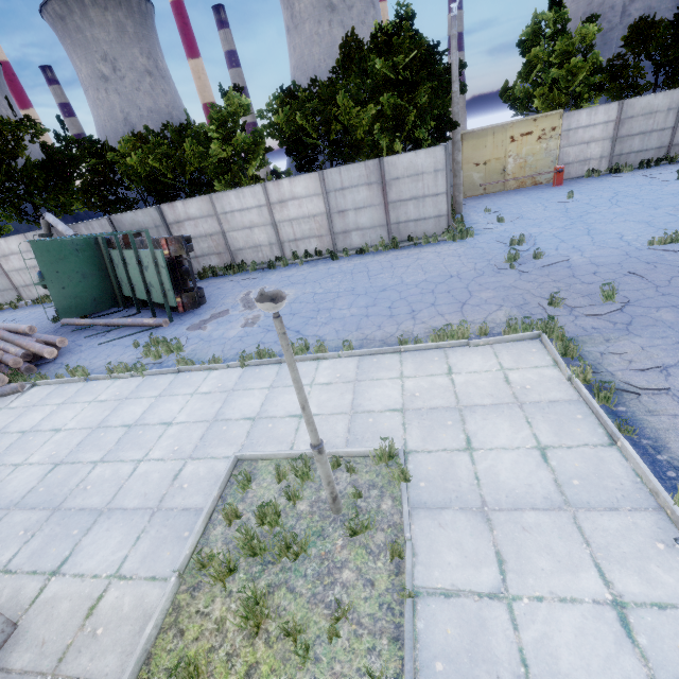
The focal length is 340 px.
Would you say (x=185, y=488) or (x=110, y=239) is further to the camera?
(x=110, y=239)

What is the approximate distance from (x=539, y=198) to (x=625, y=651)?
67.4ft

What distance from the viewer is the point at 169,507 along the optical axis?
5457 mm

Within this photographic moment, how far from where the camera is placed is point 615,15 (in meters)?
63.8

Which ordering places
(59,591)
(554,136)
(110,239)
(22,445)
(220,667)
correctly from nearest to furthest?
(220,667) < (59,591) < (22,445) < (110,239) < (554,136)

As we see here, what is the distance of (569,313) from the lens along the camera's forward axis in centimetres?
812

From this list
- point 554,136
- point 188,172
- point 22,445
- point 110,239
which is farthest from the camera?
point 554,136

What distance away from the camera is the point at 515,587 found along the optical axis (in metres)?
3.67

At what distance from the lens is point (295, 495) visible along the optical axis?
506 centimetres

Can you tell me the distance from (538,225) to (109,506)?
17.0 m

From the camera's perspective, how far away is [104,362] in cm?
1088

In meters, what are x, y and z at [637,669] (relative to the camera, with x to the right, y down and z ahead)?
(2.61, 2.90, 2.98)

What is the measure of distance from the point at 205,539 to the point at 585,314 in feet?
29.3

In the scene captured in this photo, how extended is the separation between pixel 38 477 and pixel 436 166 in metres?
16.4

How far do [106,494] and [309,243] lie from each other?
537 inches

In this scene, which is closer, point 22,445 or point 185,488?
point 185,488

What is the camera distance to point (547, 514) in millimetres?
4254

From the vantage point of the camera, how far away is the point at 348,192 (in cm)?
1577

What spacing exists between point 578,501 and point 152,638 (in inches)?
211

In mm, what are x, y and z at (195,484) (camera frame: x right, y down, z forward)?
(-2443, 2461, 5770)

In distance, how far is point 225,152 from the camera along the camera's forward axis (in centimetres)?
1688

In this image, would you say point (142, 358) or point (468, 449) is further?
point (142, 358)

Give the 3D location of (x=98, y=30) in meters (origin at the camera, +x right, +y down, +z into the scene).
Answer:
(-53.99, -69.17, 75.94)
